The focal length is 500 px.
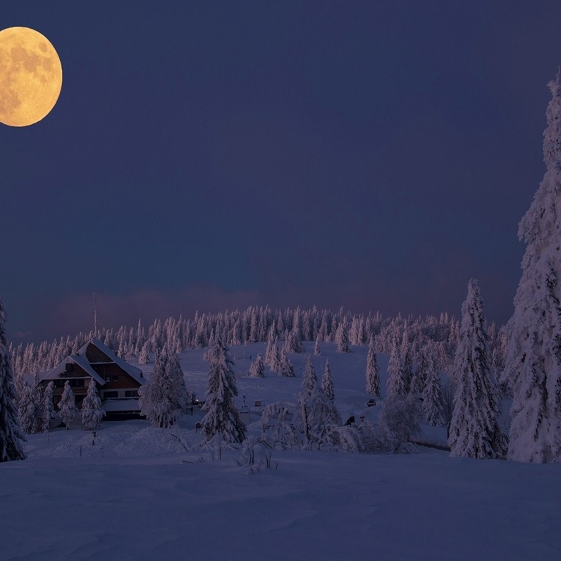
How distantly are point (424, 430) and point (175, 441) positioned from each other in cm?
6128

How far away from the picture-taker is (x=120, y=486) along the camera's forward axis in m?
5.91

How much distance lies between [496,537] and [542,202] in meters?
13.5

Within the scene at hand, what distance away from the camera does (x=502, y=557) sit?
11.9 feet

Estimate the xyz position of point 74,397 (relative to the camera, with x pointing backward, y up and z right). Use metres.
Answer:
(-64.35, -15.35, -27.09)

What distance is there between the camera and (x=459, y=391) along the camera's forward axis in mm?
29373

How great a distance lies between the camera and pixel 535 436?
46.1ft

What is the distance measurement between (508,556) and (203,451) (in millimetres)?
6914

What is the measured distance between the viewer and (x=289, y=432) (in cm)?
1782

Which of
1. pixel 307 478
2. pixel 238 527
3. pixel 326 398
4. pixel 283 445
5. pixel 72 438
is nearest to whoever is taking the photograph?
pixel 238 527

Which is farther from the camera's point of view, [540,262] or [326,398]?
[326,398]

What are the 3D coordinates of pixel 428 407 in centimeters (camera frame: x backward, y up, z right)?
(-7405, -1865, 2162)

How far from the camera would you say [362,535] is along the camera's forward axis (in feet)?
13.3

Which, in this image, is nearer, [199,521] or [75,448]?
[199,521]

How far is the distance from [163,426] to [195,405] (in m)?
20.5

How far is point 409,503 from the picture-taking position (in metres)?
5.19

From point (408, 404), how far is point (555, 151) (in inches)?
1404

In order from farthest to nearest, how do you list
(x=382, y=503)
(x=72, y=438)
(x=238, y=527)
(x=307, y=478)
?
1. (x=72, y=438)
2. (x=307, y=478)
3. (x=382, y=503)
4. (x=238, y=527)

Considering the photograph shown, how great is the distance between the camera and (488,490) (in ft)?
19.5

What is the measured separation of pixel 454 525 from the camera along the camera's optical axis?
4436mm

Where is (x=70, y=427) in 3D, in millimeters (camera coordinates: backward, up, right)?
(-62316, -18722, -26695)

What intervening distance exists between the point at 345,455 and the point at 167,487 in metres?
4.54

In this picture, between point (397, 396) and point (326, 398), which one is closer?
point (326, 398)
